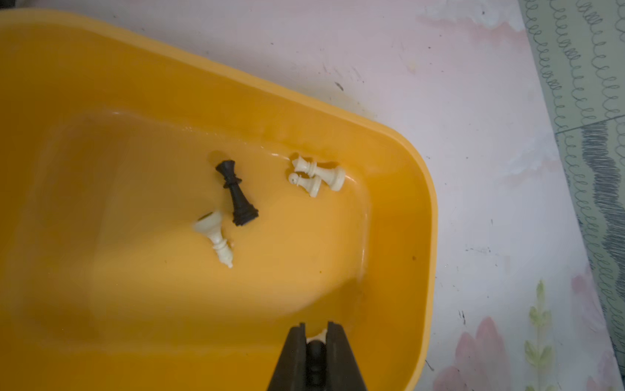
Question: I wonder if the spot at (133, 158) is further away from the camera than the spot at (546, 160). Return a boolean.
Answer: false

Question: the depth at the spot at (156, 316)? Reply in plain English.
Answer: It's roughly 15.5 centimetres from the lens.

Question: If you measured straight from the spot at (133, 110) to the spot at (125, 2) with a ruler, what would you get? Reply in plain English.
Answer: Close to 7.3 centimetres.

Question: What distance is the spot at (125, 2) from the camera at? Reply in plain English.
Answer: It's roughly 16.8 centimetres from the lens.

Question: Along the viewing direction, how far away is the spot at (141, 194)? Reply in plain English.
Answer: 15.8 centimetres from the camera.

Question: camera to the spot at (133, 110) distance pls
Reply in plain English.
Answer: 15.6 centimetres.

